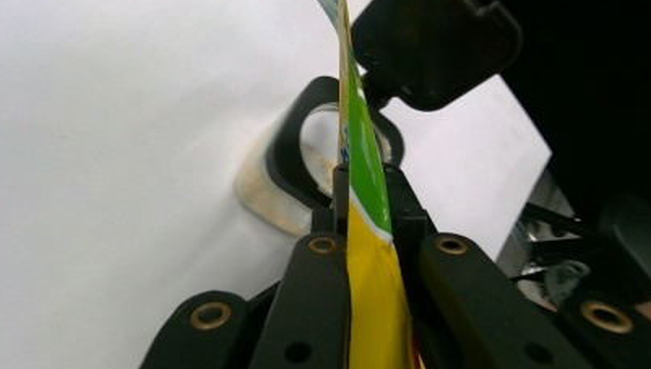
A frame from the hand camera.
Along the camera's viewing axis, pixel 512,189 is 15.6 in out.
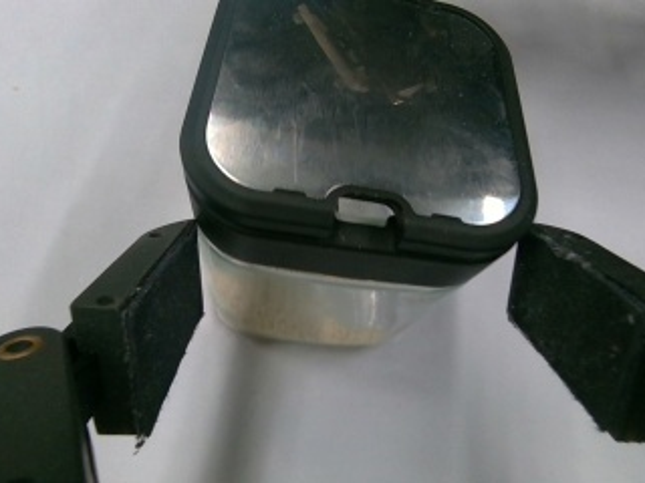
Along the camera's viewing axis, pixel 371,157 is 3.8 in out.
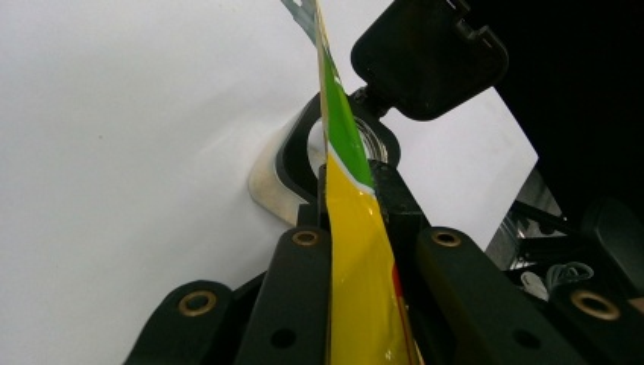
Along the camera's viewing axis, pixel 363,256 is 3.0 in out.
